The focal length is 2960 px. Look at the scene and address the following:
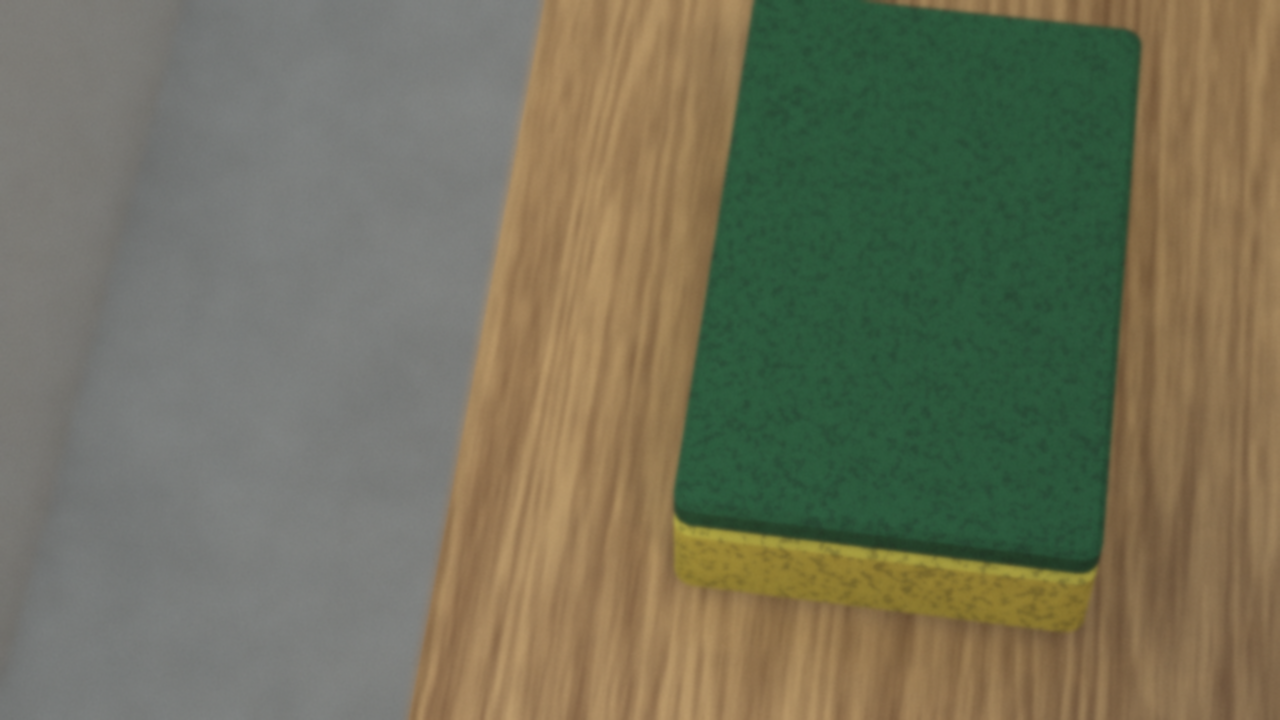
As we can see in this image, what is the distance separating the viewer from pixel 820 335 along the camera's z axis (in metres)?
0.401

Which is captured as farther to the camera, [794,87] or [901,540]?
[794,87]

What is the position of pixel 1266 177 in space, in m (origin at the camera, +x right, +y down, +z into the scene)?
(0.094, -0.027, 0.442)

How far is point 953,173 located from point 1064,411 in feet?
0.133

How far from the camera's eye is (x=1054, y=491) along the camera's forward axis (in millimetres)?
388

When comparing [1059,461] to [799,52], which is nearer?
[1059,461]

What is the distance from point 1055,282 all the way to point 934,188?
0.073ft

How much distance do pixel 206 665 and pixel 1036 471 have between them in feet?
2.915

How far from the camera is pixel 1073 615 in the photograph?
39.8 centimetres

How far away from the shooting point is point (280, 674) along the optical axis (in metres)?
1.236

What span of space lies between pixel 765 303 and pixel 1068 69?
0.059 metres

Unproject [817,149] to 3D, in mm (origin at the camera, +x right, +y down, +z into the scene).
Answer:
(25, -30, 417)

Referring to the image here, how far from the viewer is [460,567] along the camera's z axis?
411 mm

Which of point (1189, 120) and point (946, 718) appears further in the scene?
point (1189, 120)

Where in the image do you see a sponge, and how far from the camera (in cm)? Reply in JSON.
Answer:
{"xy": [913, 314], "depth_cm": 40.2}

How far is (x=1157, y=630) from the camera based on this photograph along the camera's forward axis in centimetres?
40.4

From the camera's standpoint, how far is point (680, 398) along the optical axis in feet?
1.393

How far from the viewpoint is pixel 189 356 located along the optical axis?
1.317m
